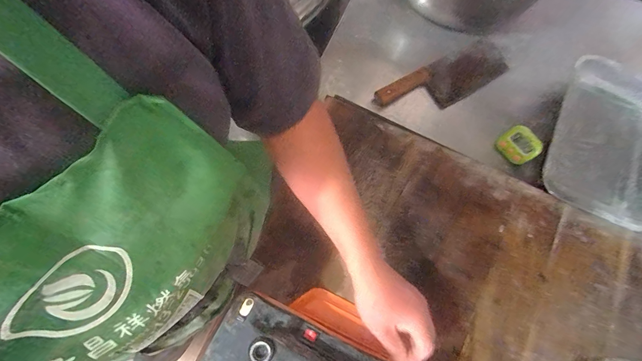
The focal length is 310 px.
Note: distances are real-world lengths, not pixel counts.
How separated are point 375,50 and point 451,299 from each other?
0.491 m

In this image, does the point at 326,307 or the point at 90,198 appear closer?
the point at 90,198

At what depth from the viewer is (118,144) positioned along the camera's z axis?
17.3cm

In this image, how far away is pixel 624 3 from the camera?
68.2 cm

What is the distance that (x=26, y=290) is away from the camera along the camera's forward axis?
0.175m

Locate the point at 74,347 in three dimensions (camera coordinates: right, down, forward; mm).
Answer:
(-179, 121, 229)

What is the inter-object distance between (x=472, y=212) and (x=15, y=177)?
54.5 centimetres

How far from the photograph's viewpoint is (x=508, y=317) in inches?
18.81

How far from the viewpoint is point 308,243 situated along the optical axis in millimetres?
499

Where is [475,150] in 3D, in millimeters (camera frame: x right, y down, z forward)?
(297, -58, 580)

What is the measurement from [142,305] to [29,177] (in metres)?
0.136

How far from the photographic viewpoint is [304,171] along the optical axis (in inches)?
14.40

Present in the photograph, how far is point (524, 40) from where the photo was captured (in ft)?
2.102

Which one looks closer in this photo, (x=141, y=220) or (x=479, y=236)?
(x=141, y=220)

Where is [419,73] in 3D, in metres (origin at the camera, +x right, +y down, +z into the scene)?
(0.198, -0.215, 0.607)

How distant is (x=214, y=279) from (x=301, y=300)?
0.516 ft

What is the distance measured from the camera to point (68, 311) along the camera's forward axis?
21.9 cm

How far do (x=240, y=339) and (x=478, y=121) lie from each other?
1.832ft

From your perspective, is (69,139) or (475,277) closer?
(69,139)

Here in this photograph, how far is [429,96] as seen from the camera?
0.605 meters

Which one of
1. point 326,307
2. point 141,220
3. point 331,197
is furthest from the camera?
point 326,307

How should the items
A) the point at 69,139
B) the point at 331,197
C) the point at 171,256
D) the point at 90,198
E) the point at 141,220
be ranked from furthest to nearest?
the point at 331,197 > the point at 171,256 > the point at 141,220 > the point at 90,198 > the point at 69,139

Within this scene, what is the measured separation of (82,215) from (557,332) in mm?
630
